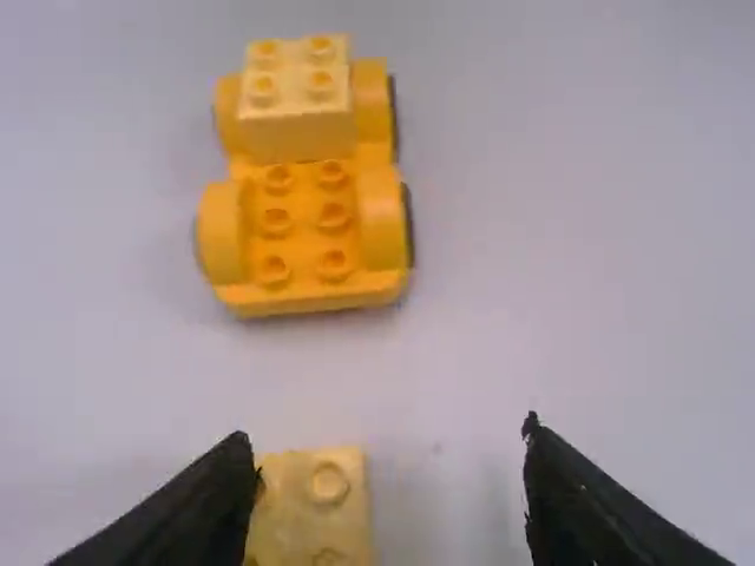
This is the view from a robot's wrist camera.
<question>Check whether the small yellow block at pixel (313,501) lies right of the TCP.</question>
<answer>no</answer>
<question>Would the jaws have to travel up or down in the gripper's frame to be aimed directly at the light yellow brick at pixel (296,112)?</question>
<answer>Shift up.</answer>
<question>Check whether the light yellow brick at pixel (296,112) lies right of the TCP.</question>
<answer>no</answer>
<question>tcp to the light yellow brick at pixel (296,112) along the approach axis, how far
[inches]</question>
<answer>Around 2.7 inches forward.</answer>
